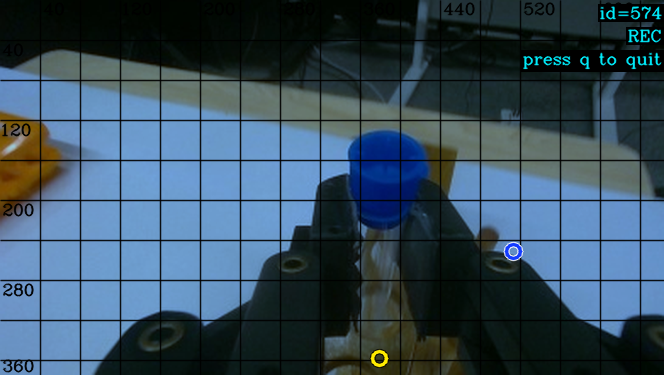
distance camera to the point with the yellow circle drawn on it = 112 millimetres
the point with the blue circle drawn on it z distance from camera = 250 millimetres
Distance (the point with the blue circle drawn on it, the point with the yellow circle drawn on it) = 177 millimetres
